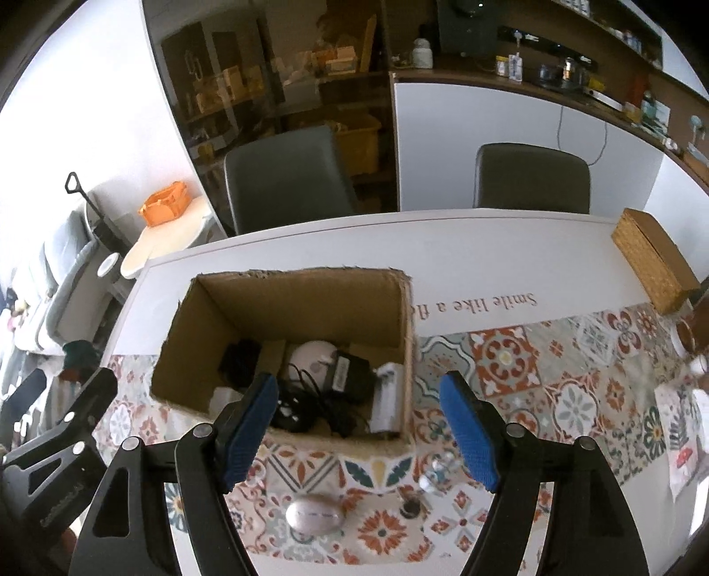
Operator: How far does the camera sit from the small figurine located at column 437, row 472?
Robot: 24.1 centimetres
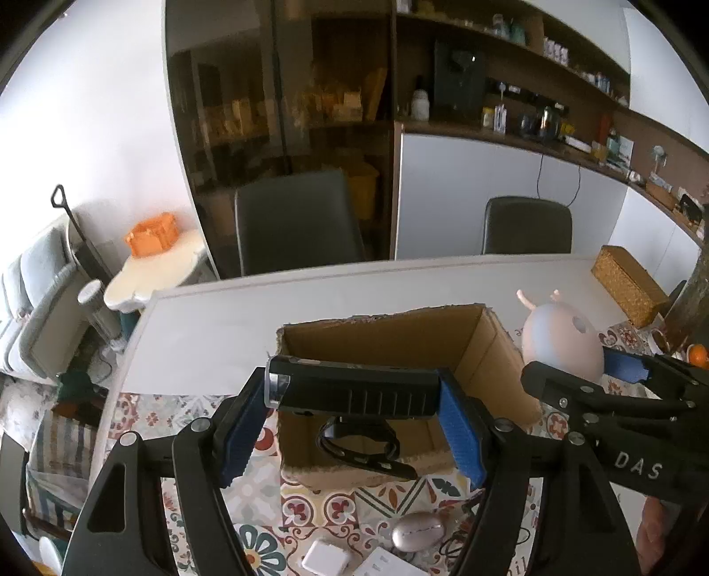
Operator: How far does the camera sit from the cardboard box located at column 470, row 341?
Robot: 32.2 centimetres
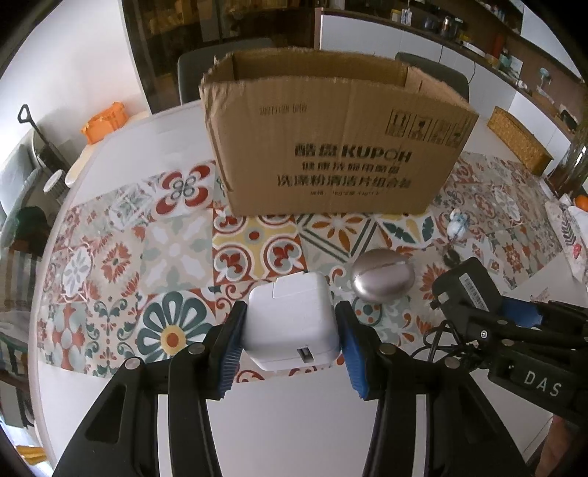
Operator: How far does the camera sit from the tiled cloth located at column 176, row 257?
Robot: 22.3 centimetres
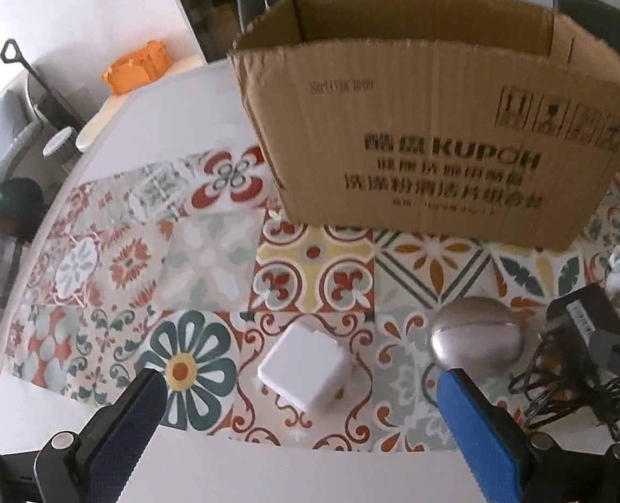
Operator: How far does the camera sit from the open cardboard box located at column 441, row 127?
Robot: 15.6 centimetres
